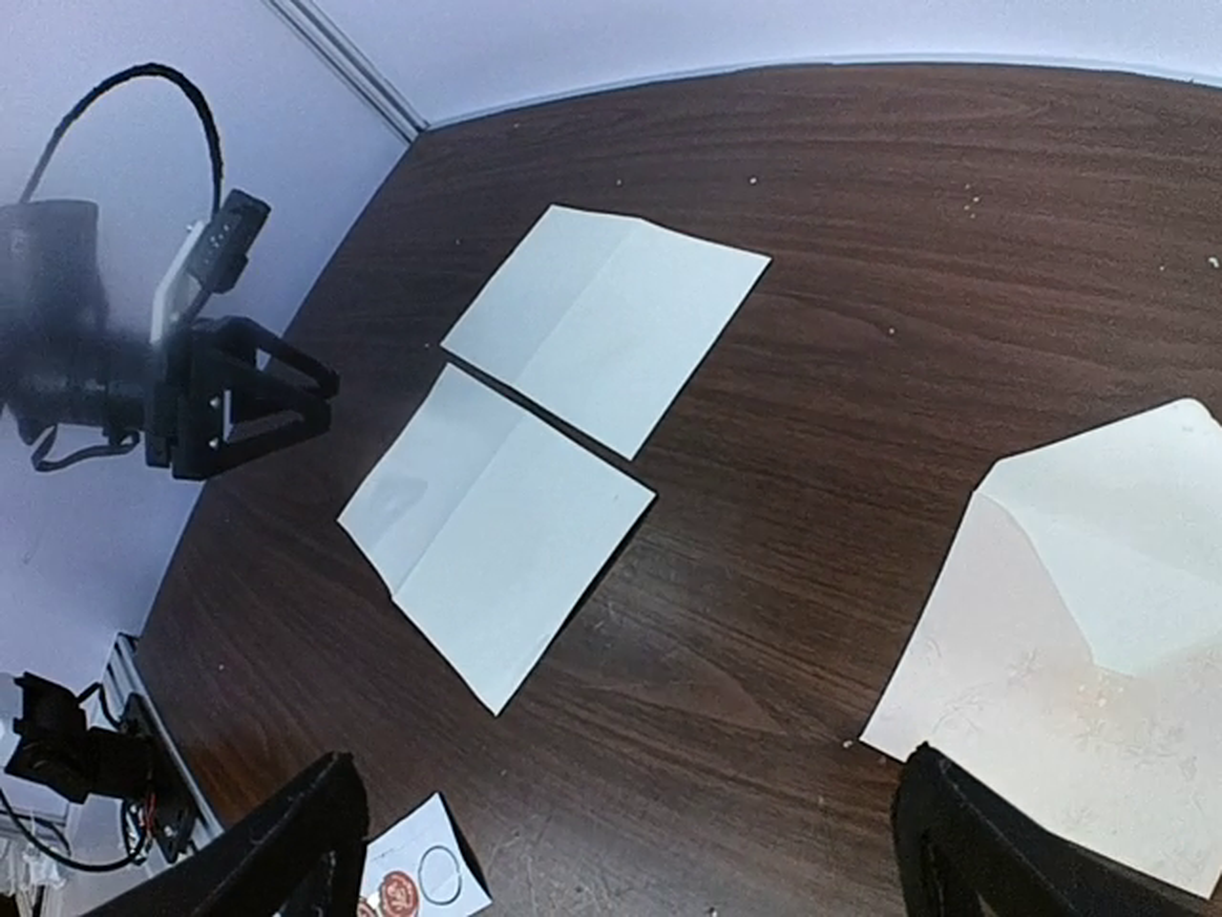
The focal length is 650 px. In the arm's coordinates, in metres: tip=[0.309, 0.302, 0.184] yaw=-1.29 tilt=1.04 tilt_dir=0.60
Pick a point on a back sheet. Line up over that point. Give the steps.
Back sheet: pixel (611, 316)
Where the gripper would land: (839, 791)
Offset right in the image ≈ -0.093 m
Offset up in the image ≈ 0.274 m
Image right, in the arm's axes = (cos(yaw), sin(yaw)) = (cos(-1.29), sin(-1.29)) = (0.277, -0.961)
Image up, in the arm's axes = (-sin(yaw), cos(yaw)) = (0.961, 0.277)
Move = offset right × image right + offset up × image up = -0.093 × (0.277, -0.961) + 0.274 × (0.961, 0.277) = (0.238, 0.165) m
Target = tip + move = (0.309, 0.302) + (0.238, 0.165) = (0.547, 0.467) m
Distance to move = √(0.238² + 0.165²) = 0.290 m
Lined up to begin with (within 0.02 m)? 0.290 ≥ 0.02, so no
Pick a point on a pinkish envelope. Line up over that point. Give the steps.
Pinkish envelope: pixel (1089, 650)
Where the gripper would land: (839, 791)
Offset right in the image ≈ 0.107 m
Offset up in the image ≈ 0.034 m
Image right, in the arm's axes = (cos(yaw), sin(yaw)) = (cos(-1.29), sin(-1.29)) = (0.277, -0.961)
Image up, in the arm's axes = (-sin(yaw), cos(yaw)) = (0.961, 0.277)
Move = offset right × image right + offset up × image up = 0.107 × (0.277, -0.961) + 0.034 × (0.961, 0.277) = (0.062, -0.093) m
Target = tip + move = (0.309, 0.302) + (0.062, -0.093) = (0.371, 0.209) m
Distance to move = √(0.062² + (-0.093)²) = 0.112 m
Lined up to begin with (within 0.02 m)? 0.112 ≥ 0.02, so no
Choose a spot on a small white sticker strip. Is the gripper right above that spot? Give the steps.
Small white sticker strip: pixel (421, 879)
Where the gripper would land: (839, 791)
Offset right in the image ≈ -0.216 m
Offset up in the image ≈ -0.046 m
Image right, in the arm's axes = (cos(yaw), sin(yaw)) = (cos(-1.29), sin(-1.29)) = (0.277, -0.961)
Image up, in the arm's axes = (-sin(yaw), cos(yaw)) = (0.961, 0.277)
Move = offset right × image right + offset up × image up = -0.216 × (0.277, -0.961) + (-0.046) × (0.961, 0.277) = (-0.104, 0.195) m
Target = tip + move = (0.309, 0.302) + (-0.104, 0.195) = (0.205, 0.497) m
Distance to move = √((-0.104)² + 0.195²) = 0.221 m
Lined up (within 0.02 m)? 0.221 ≥ 0.02, so no
